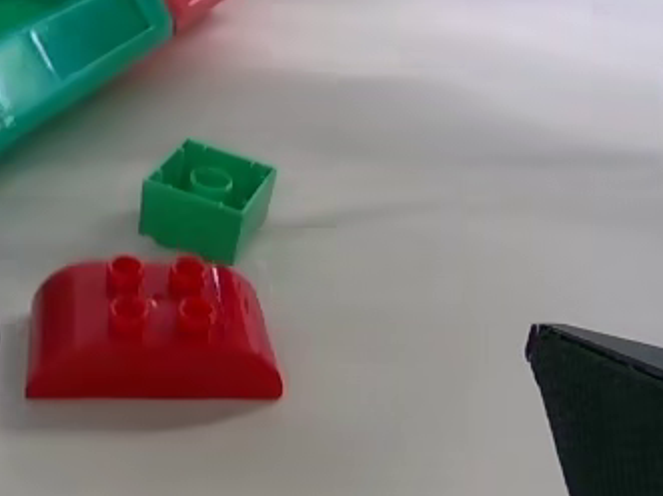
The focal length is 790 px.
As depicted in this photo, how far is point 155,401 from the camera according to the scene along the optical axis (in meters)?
0.18

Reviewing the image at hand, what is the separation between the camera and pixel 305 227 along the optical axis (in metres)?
0.26

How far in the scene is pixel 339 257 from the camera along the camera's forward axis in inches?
9.73

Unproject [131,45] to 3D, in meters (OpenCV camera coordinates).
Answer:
(-0.071, -0.072, 0.275)

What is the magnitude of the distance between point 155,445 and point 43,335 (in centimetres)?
3.8

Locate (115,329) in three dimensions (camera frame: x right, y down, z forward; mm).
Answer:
(-49, 19, 175)

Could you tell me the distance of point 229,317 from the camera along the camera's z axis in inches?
7.51

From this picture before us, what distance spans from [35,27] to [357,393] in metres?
0.15

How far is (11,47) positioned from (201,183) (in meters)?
0.07

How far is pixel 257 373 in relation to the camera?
0.19 meters

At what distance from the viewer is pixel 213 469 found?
0.566ft

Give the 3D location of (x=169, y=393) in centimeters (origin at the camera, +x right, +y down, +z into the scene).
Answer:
(-3.9, 3.5, 18.5)

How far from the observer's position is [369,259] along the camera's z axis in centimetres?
24.9

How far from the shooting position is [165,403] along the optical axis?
185 mm

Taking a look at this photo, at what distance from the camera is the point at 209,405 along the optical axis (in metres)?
0.19
